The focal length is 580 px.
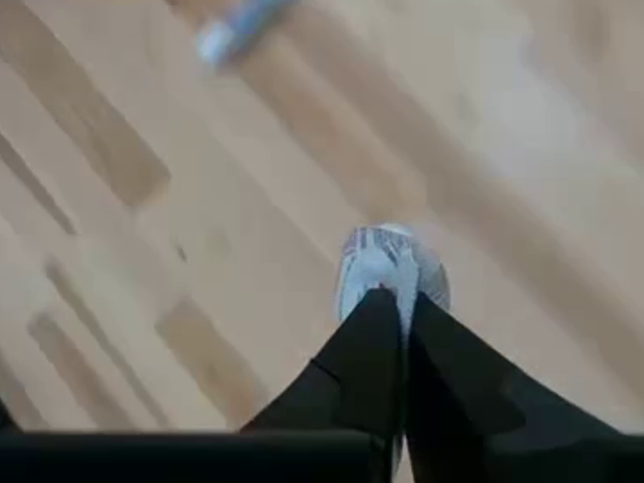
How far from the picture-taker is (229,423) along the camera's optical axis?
43.6cm

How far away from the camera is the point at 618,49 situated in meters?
0.374

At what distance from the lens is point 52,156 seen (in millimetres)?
494

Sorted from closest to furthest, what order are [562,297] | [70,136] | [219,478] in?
[219,478] < [562,297] < [70,136]

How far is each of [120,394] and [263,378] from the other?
120 mm

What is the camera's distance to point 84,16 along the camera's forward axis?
1.618 feet

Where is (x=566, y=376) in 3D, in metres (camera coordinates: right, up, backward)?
(0.159, -0.087, -0.374)

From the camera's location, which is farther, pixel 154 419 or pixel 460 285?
pixel 154 419

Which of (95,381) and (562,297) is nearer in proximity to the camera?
(562,297)

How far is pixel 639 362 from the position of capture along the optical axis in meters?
0.363

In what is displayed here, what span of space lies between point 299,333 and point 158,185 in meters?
0.164

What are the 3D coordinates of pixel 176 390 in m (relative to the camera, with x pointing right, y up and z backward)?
(-0.110, -0.113, -0.448)

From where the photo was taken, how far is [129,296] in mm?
464

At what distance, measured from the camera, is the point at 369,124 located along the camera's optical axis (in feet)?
1.373

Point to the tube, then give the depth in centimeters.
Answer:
(245, 9), 43.8 centimeters

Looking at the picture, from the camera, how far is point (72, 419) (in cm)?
47.2

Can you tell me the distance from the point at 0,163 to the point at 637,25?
514 mm

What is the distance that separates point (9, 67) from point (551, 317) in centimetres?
49.2
